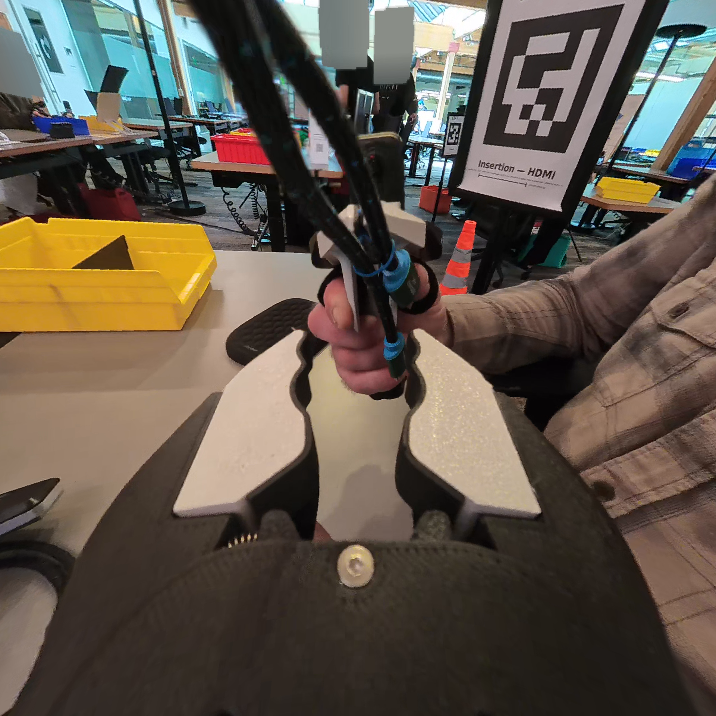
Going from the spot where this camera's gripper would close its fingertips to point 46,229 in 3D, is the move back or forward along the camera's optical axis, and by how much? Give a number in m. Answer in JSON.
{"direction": "forward", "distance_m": 0.381}

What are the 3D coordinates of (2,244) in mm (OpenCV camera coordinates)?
(-552, -176, 466)

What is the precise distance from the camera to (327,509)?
0.277m

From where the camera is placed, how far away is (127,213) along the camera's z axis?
2.926 metres

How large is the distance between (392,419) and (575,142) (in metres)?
0.496

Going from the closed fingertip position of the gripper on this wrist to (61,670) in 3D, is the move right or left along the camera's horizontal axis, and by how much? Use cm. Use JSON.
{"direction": "left", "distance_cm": 4.2}

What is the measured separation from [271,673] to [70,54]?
791.5 centimetres

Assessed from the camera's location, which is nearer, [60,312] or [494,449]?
[494,449]

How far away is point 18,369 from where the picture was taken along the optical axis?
382 mm

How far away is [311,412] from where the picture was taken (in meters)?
0.365

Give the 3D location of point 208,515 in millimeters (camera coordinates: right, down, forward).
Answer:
(-30, 32, 60)

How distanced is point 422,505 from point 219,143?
6.411 ft

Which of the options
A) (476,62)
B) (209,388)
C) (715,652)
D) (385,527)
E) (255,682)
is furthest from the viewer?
(476,62)

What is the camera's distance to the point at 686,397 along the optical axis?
216 millimetres

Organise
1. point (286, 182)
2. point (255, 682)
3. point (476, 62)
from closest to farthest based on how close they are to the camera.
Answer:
1. point (255, 682)
2. point (286, 182)
3. point (476, 62)

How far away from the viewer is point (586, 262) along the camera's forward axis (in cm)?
315.9

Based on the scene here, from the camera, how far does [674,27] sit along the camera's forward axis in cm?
300.4

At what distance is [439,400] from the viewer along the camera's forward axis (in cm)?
8.7

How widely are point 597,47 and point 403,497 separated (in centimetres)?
62.9

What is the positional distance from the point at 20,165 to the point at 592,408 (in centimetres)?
294.3

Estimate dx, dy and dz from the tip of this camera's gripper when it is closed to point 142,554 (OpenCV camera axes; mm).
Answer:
(-39, 46, -89)

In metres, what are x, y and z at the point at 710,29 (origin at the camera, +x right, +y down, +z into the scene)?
(4.383, -4.091, 3.738)

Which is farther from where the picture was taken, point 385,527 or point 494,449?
point 385,527

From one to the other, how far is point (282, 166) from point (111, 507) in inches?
3.01

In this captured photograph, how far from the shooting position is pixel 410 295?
0.145 m

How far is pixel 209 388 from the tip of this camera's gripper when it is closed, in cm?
31.1

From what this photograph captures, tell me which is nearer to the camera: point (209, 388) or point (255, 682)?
point (255, 682)
